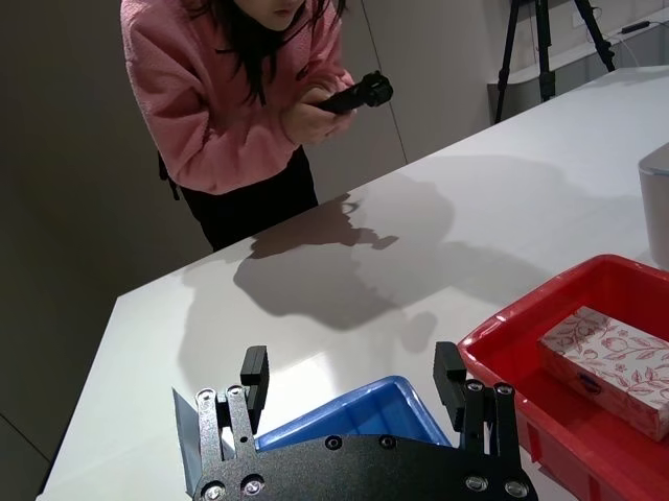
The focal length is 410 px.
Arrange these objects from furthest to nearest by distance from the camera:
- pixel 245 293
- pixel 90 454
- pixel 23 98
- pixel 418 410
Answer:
pixel 23 98, pixel 245 293, pixel 90 454, pixel 418 410

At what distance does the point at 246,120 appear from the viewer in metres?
0.709

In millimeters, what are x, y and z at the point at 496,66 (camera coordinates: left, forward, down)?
(-913, 2298, -1067)

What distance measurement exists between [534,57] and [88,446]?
2.495 meters

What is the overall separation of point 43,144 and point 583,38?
2.626 m

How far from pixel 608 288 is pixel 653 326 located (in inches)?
1.78

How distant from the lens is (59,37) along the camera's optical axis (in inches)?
54.41

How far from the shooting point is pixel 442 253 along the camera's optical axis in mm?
593

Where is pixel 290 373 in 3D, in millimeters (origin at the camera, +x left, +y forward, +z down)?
(53, 494, 142)

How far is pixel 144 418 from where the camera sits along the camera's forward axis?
513 mm

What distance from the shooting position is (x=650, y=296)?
343 millimetres

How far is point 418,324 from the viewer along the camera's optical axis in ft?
1.605

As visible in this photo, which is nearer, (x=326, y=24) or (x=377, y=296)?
(x=377, y=296)

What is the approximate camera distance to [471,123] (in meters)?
2.421

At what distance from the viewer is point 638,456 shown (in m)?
0.288

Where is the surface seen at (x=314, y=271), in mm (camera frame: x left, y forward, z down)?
(33, 671, 27)

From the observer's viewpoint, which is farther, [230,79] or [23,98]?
[23,98]

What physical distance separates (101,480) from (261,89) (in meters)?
0.643

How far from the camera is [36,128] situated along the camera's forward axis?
146.2cm

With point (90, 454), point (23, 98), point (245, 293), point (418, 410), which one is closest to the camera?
point (418, 410)

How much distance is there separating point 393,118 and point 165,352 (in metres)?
1.924

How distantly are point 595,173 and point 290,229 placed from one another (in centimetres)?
53.8

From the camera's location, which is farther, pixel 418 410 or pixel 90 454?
pixel 90 454
